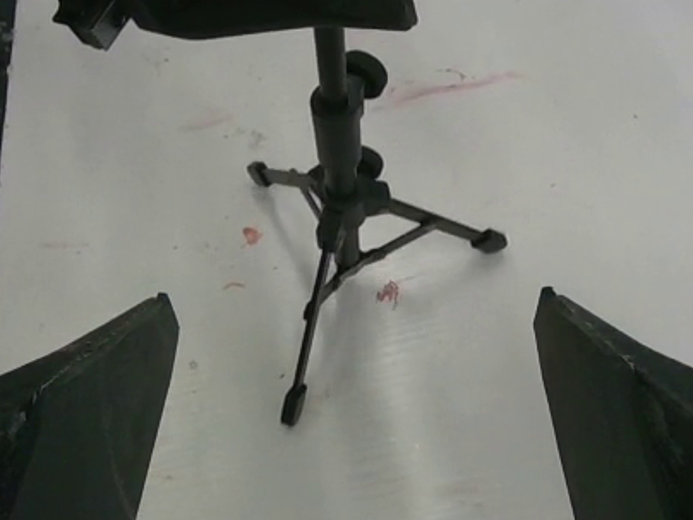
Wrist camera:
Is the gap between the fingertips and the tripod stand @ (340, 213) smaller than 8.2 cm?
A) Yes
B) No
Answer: B
